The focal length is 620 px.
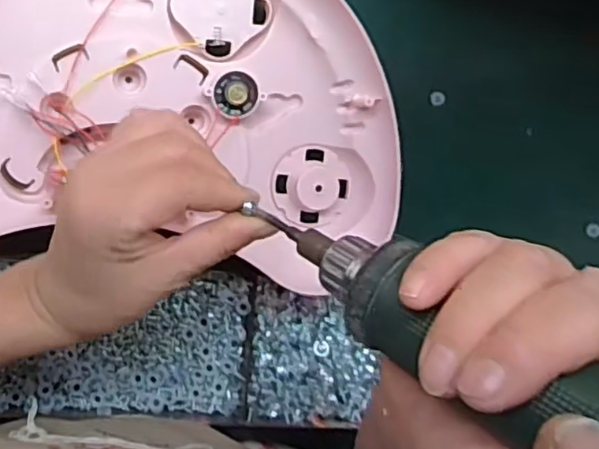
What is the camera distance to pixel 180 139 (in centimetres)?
28.7

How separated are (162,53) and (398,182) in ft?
0.549

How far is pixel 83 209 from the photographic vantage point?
0.265 m

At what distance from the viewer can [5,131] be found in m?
0.356

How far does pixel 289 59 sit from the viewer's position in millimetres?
407

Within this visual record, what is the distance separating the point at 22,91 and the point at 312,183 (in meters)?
0.195

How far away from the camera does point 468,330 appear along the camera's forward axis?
0.212m

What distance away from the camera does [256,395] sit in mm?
433

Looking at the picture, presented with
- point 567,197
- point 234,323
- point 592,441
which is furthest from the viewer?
point 567,197

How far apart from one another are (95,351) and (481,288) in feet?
0.891

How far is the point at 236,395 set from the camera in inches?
17.04

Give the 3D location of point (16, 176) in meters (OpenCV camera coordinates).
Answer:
(-0.177, -0.027, 0.361)

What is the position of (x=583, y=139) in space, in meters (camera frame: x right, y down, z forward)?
(0.214, -0.071, 0.547)

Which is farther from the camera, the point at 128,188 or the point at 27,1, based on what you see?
the point at 27,1

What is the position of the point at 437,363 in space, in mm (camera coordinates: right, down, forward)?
(39, 40, 213)

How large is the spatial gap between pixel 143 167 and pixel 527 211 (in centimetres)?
35.1

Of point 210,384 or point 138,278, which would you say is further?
point 210,384

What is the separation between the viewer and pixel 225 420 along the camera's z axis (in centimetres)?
43.1

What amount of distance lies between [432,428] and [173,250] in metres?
0.123

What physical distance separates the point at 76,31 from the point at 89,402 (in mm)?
241

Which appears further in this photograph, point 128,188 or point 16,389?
point 16,389

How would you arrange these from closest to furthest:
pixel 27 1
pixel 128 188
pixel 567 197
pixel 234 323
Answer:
pixel 128 188, pixel 27 1, pixel 234 323, pixel 567 197

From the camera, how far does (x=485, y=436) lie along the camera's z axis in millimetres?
230
